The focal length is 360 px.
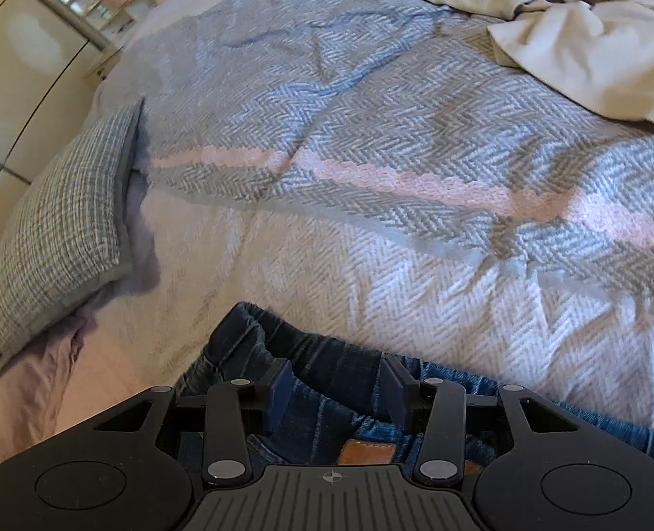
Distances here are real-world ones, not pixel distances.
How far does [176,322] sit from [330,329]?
0.185 metres

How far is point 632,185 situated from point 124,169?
604 millimetres

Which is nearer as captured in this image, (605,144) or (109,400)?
(605,144)

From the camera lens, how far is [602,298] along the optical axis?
158 mm

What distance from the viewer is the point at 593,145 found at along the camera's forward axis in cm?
18.9

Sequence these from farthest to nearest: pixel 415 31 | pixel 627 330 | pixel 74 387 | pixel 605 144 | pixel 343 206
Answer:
pixel 74 387 → pixel 415 31 → pixel 343 206 → pixel 605 144 → pixel 627 330

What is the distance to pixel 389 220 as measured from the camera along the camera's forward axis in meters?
0.249

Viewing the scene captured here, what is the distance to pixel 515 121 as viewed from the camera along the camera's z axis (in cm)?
22.8

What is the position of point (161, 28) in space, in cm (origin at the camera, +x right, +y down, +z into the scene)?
(-36.7, -52.8, 61.0)

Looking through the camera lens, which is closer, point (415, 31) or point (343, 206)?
point (343, 206)

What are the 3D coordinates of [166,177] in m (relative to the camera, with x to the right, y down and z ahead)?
(-0.218, -0.121, 0.447)

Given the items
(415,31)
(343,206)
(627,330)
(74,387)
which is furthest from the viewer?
(74,387)

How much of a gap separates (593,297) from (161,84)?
0.712 m

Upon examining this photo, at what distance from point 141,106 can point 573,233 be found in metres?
0.713

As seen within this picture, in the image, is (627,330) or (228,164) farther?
(228,164)

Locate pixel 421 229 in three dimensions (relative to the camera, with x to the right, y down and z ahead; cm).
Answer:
(6.3, -2.4, 23.5)

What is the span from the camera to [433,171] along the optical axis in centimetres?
25.4

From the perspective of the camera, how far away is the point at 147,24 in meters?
0.693

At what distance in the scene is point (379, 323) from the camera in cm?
22.2

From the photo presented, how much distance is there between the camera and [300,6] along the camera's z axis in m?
0.402

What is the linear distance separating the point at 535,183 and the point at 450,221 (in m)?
0.066

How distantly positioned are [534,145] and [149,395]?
0.262 meters

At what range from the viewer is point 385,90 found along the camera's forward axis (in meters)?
0.319
